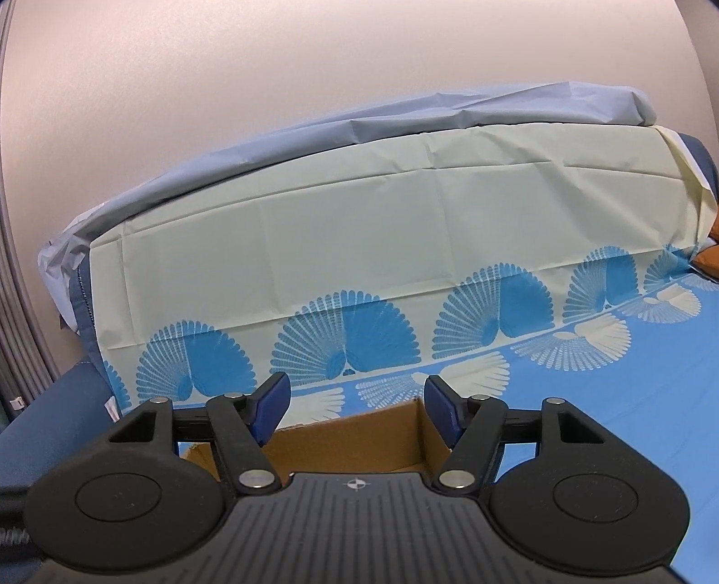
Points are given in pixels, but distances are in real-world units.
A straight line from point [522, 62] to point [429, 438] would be 90.5 cm long.
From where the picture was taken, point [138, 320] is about 57.1 cm away.
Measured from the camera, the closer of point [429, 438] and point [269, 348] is point [429, 438].
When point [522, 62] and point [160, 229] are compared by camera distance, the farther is point [522, 62].
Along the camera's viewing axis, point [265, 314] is 59.2 cm out.
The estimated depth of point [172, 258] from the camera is 57.4 cm.
